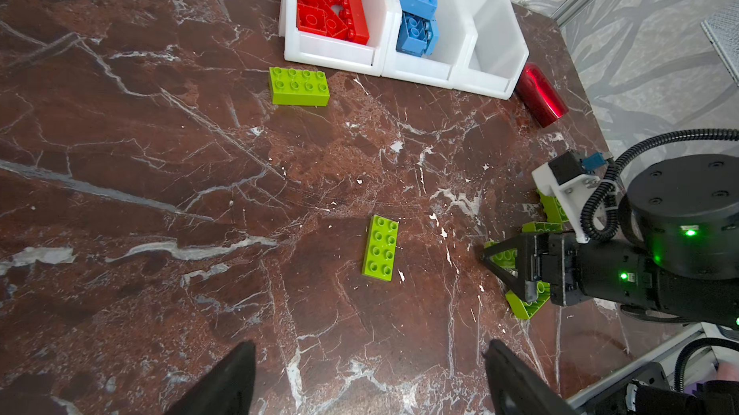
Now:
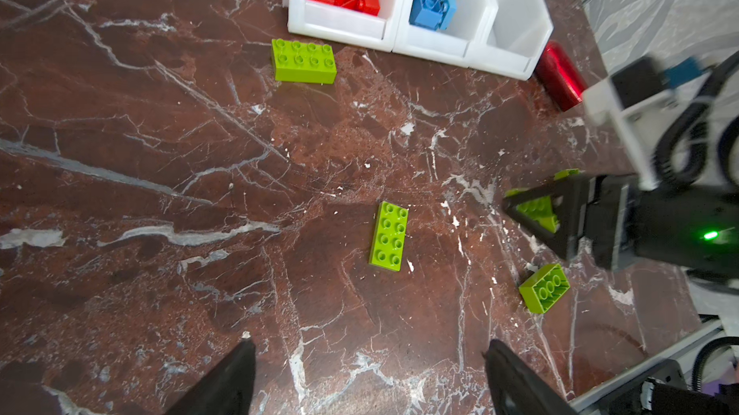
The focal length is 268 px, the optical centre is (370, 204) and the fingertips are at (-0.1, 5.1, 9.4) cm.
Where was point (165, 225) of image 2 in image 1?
[169, 241]
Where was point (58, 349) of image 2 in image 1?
[67, 361]
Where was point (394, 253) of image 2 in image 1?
[385, 264]
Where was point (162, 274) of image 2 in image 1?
[166, 287]
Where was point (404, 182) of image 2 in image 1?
[394, 196]
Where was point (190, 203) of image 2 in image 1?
[193, 219]
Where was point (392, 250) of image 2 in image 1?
[384, 261]
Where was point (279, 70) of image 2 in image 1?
[276, 95]
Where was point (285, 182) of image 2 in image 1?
[282, 199]
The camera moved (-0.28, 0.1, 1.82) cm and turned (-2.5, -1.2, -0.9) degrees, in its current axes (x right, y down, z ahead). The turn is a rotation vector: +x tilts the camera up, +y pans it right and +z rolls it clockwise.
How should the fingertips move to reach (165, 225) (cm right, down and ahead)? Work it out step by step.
Match in image 1: (169, 241)
Lens distortion: small
Corrected for the turn = (169, 241) rotated by (2.5, 1.2, 0.9) degrees = (178, 226)
Shift in x = 178 - 165 = 13 px
Pixels from centre = 178 - 370 = -192 px
Depth = (focal length · move right - pixels from centre · move ahead) / shift = (268 · (-0.28) - (-192) · 1.82) / 13 = (-75.04 - (-349.44)) / 13 = 274.4 / 13 = 21.1 cm
Right of the camera = (x - centre x) · depth / focal length = (165 - 370) · 21.1 / 268 = -16.1 cm
Down from the camera = (y - centre y) · depth / focal length = (225 - 204) · 21.1 / 268 = 1.7 cm
Offset = (right, down, depth) - fingertips = (-16.1, 1.7, 21.1) - (-0.1, 5.1, 9.4) = (-16.0, -3.4, 11.7) cm
Would closing now pinch that exact spot? no
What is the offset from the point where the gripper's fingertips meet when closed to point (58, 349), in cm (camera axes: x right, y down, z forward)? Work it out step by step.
Match in image 1: (67, 361)
Lens distortion: small
Corrected for the turn = (67, 361) rotated by (2.5, 1.2, 0.9) degrees = (84, 338)
Shift in x = 84 - 58 = 26 px
Pixels from centre = 84 - 370 = -286 px
Depth = (focal length · move right - pixels from centre · move ahead) / shift = (268 · (-0.28) - (-286) · 1.82) / 26 = (-75.04 - (-520.52)) / 26 = 445.48 / 26 = 17.1 cm
Right of the camera ≈ -20.0 cm
Down from the camera ≈ 8.6 cm
Offset = (right, down, depth) - fingertips = (-20.0, 8.6, 17.1) - (-0.1, 5.1, 9.4) = (-19.9, 3.5, 7.7) cm
Would closing now pinch that exact spot? no
